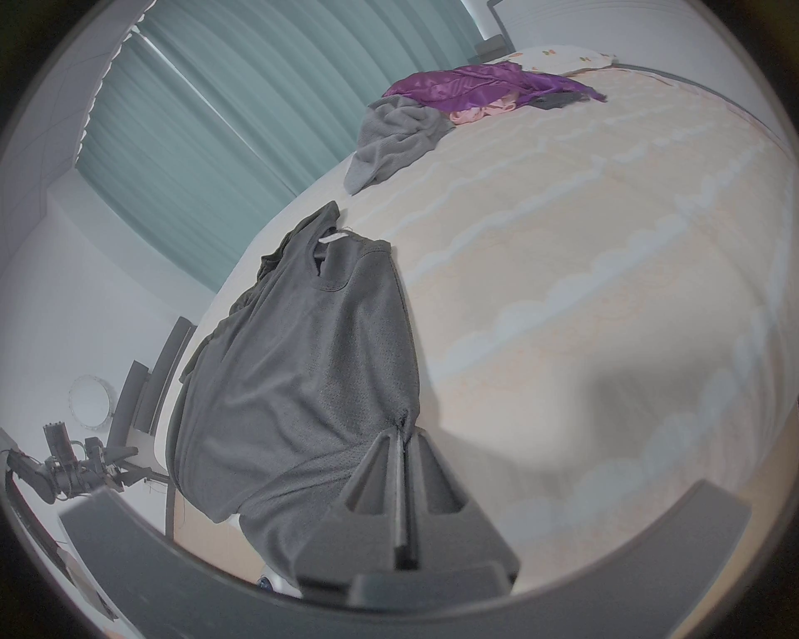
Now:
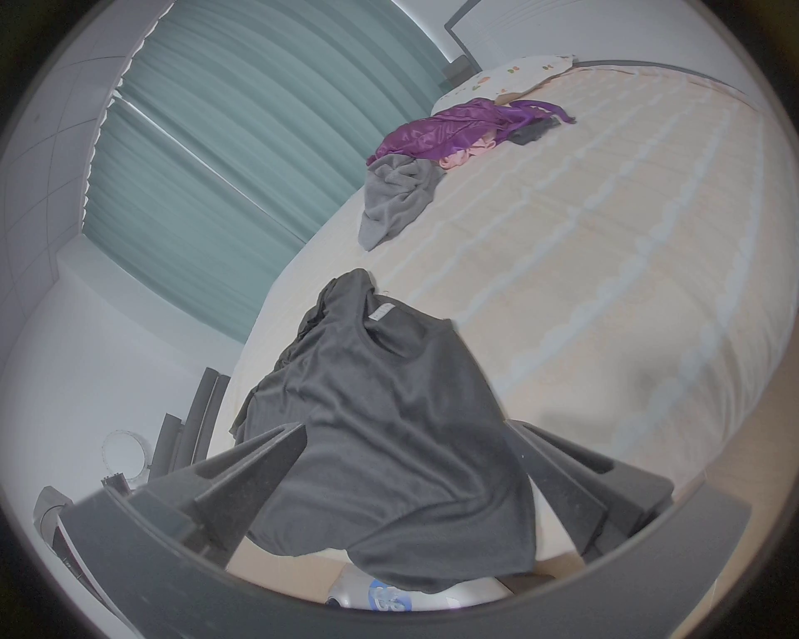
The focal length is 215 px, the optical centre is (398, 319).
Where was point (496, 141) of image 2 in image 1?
[516, 104]
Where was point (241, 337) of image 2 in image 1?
[216, 286]
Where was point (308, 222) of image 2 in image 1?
[303, 174]
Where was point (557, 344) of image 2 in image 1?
[575, 299]
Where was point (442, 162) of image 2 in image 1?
[453, 116]
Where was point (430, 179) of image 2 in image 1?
[436, 129]
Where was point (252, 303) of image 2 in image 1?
[234, 253]
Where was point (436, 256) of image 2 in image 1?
[423, 194]
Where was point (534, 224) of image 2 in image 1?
[548, 168]
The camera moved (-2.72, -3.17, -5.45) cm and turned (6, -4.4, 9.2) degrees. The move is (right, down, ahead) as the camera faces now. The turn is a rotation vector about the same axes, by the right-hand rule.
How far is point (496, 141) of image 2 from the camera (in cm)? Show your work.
In image 1: (516, 104)
Lens distortion: too large to triangulate
Estimated depth ≈ 33.6 cm
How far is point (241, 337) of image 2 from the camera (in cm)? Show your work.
In image 1: (216, 286)
Lens distortion: too large to triangulate
Estimated depth ≈ 226.5 cm
